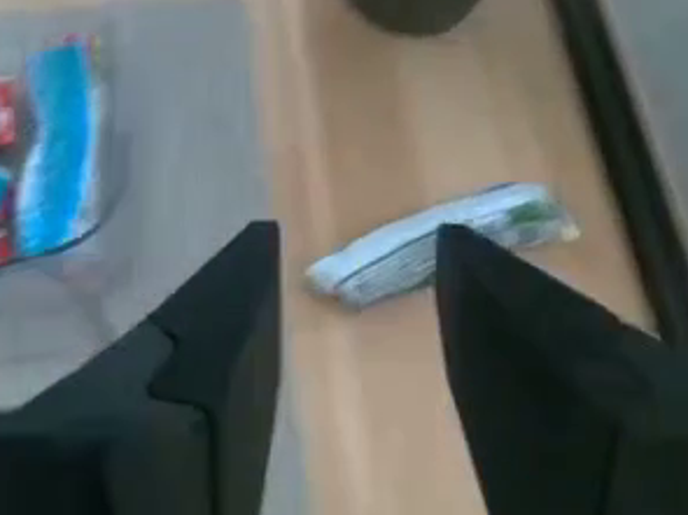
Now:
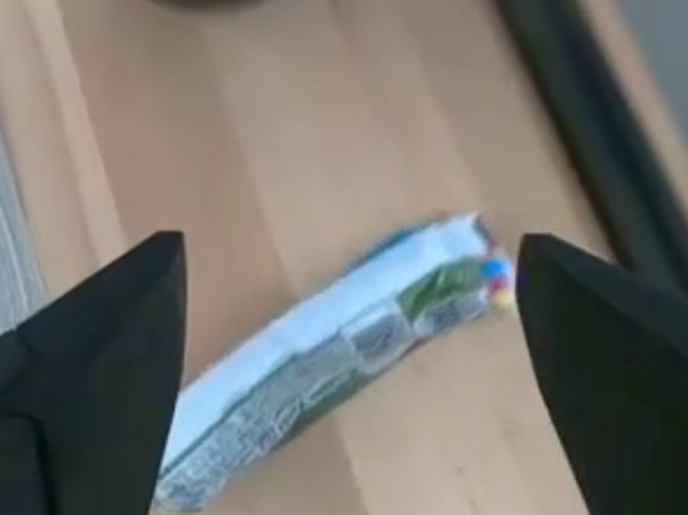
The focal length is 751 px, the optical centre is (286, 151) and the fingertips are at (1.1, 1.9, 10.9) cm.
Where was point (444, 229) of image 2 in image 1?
[531, 186]
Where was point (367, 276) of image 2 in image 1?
[484, 199]
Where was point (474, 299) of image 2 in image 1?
[548, 227]
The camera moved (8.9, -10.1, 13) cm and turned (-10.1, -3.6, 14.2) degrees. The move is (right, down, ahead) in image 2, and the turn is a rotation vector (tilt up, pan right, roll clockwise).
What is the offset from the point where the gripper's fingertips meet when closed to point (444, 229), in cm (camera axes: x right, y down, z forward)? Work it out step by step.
In image 1: (531, 186)
Lens distortion: small
With the camera's turn undone = (531, 186) rotated by (10.1, 3.6, -14.2) degrees = (573, -16)
Disparity in y = -16 - 229 = -245 px
Pixels from centre = -16 - 151 = -167 px
Depth = (focal length × move down - pixels from centre × move ahead) / disparity = (751 × (-10.1) - (-167) × 13) / (-245) = (-7585.1 - (-2171)) / (-245) = -5414.1 / (-245) = 22.1 cm
Right of the camera = (x - centre x) × depth / focal length = (444 - 286) × 22.1 / 751 = 4.6 cm
Down from the camera = (y - centre y) × depth / focal length = (229 - 151) × 22.1 / 751 = 2.3 cm
From the fingertips = (right, down, depth) - fingertips = (4.6, 2.3, 22.1) - (1.1, 1.9, 10.9) = (3.5, 0.4, 11.2) cm
Between the fingers? no
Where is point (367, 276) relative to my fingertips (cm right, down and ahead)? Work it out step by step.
In image 1: (484, 199)
Lens distortion: small
With the camera's turn undone = (484, 199) rotated by (10.1, 3.6, -14.2) degrees = (527, 9)
Disparity in y = 9 - 276 = -267 px
Pixels from centre = 9 - 151 = -142 px
Depth = (focal length × move down - pixels from centre × move ahead) / disparity = (751 × (-10.1) - (-142) × 13) / (-267) = (-7585.1 - (-1846)) / (-267) = -5739.1 / (-267) = 21.5 cm
Right of the camera = (x - centre x) × depth / focal length = (367 - 286) × 21.5 / 751 = 2.3 cm
Down from the camera = (y - centre y) × depth / focal length = (276 - 151) × 21.5 / 751 = 3.6 cm
From the fingertips = (right, down, depth) - fingertips = (2.3, 3.6, 21.5) - (1.1, 1.9, 10.9) = (1.2, 1.7, 10.6) cm
Between the fingers? no
